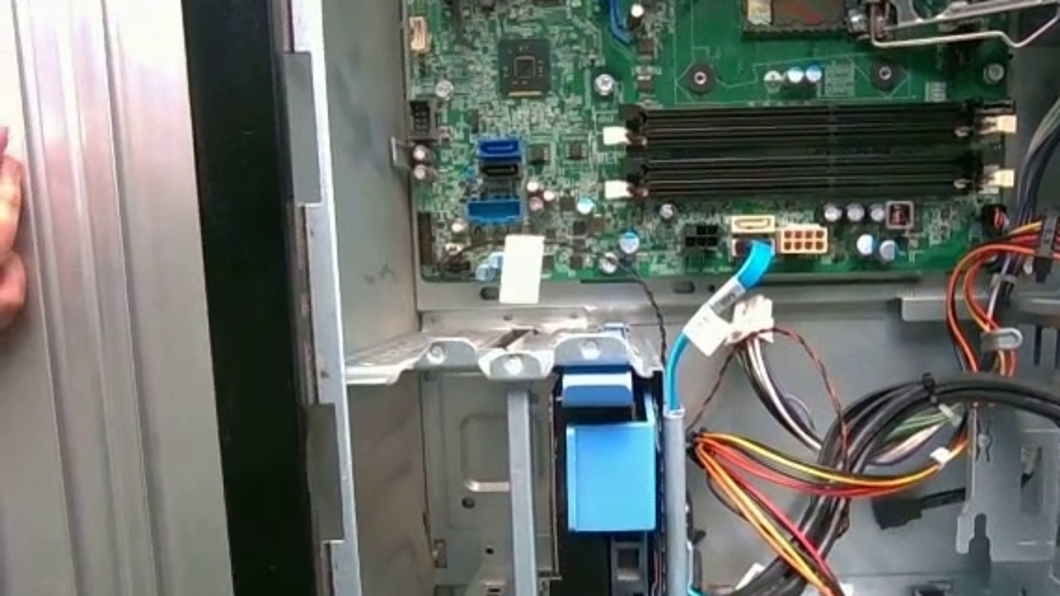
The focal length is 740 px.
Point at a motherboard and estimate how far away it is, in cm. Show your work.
Pixel: (652, 81)
Opposite edges: (408, 88), (1005, 88)
Size in pixels = 1005 - 408 = 597 px
True size ≈ 24.2 cm
Distance from the camera = focal length · true size / size in pixels = 740 · 24.2 / 597 = 30.0 cm
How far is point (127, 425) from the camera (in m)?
0.342
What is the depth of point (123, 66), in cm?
32.2
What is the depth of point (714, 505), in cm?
33.3
